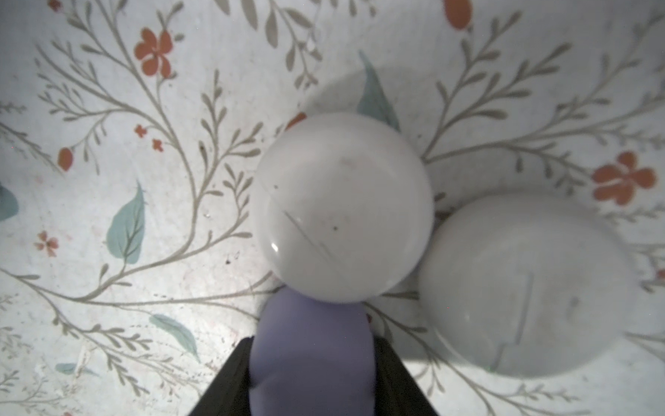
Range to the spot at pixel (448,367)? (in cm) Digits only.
9.7
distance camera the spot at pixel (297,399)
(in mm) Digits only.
71
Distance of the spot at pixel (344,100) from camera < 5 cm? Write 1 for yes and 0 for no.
0
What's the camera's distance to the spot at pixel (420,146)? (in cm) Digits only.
7.5
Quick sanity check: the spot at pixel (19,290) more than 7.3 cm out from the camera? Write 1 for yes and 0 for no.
1
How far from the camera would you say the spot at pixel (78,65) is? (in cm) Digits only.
7.4
